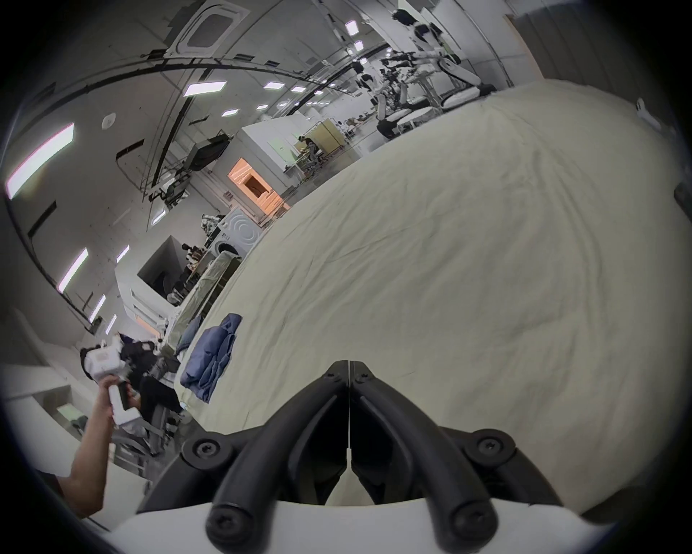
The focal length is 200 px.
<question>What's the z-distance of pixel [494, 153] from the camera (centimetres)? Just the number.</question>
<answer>26.6</answer>
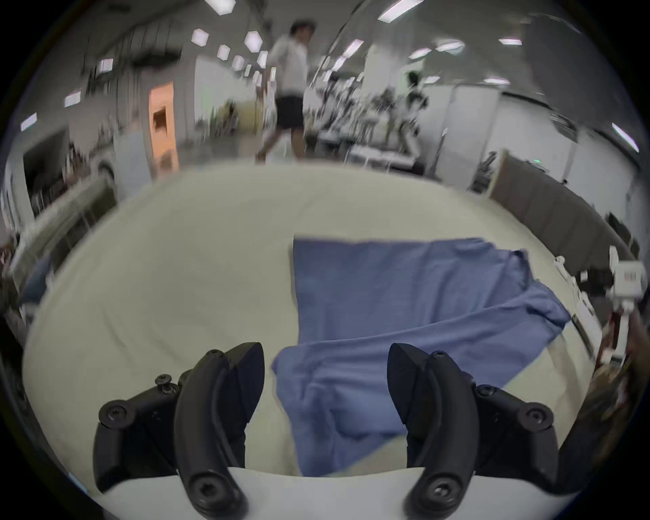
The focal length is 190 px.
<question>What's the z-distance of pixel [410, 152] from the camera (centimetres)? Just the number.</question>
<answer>218.9</answer>
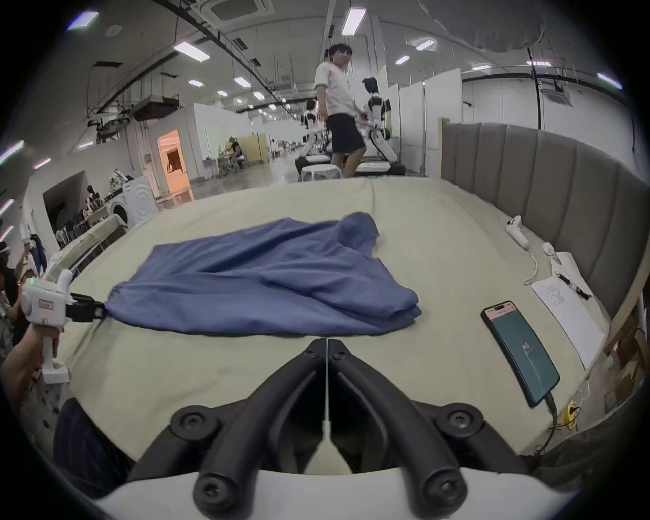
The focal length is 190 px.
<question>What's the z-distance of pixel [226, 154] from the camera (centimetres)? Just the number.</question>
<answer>601.1</answer>
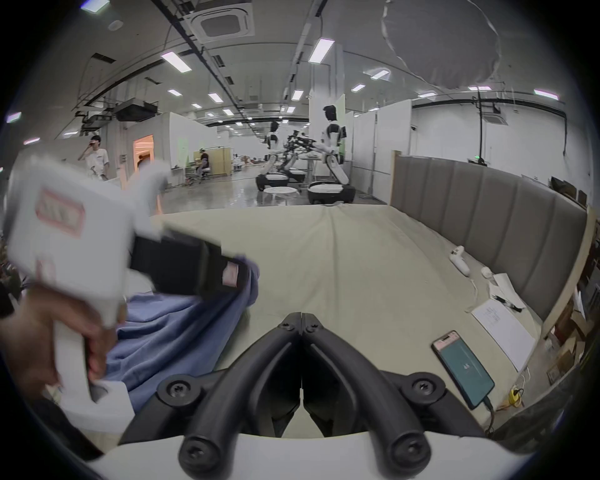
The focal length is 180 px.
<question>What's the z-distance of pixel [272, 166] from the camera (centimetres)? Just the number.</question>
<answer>374.4</answer>
